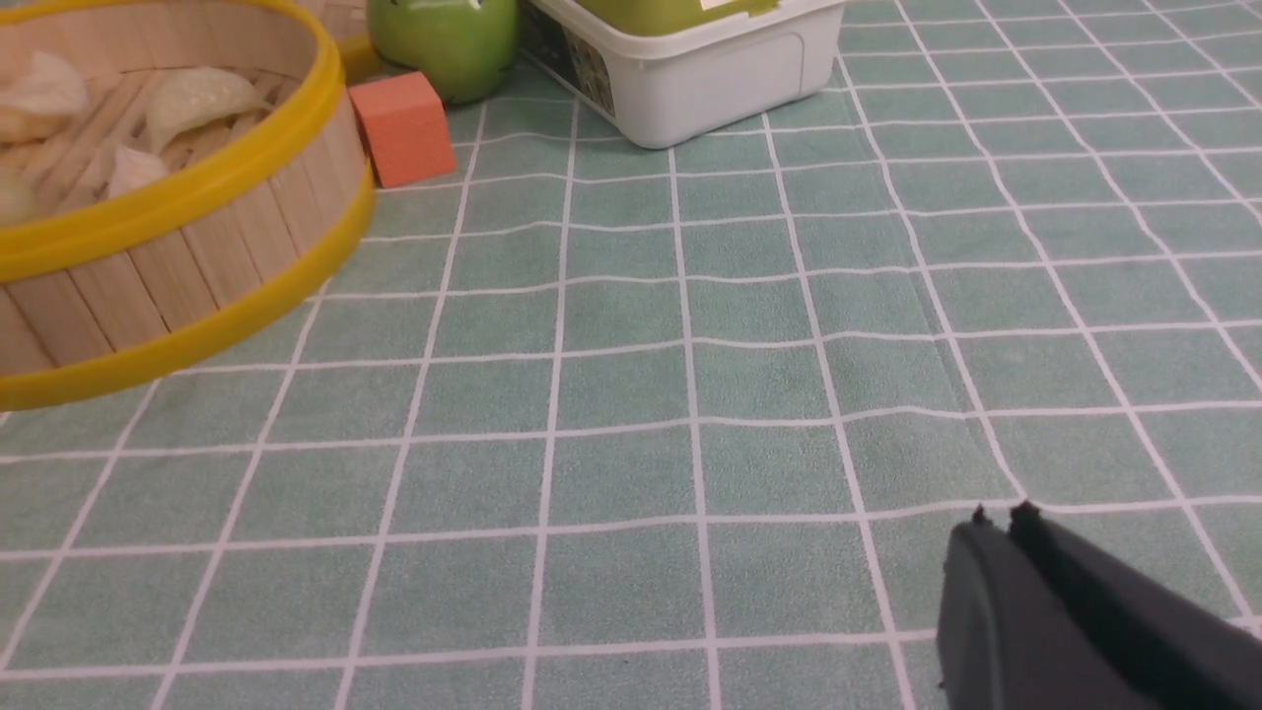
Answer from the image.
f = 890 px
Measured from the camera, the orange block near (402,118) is 395 mm away.
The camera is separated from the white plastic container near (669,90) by 400 mm.
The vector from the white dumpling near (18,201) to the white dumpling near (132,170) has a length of 55 mm.
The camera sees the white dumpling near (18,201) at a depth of 349 mm.
